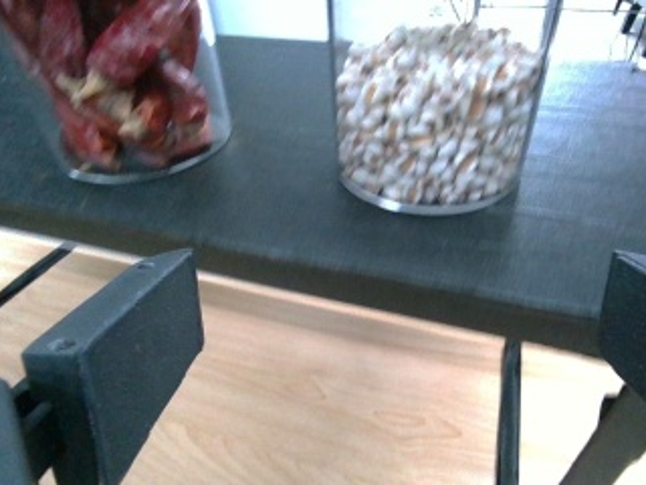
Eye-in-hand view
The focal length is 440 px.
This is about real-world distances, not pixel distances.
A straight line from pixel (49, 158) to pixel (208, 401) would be 7.6 inches long.
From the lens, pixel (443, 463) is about 10.6 inches away.
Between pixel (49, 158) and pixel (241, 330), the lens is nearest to pixel (49, 158).
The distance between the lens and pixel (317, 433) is 11.5 inches.
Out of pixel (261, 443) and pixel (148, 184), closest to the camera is pixel (148, 184).
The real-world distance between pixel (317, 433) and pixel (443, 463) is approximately 3.3 inches.
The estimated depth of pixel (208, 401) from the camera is 12.6 inches.
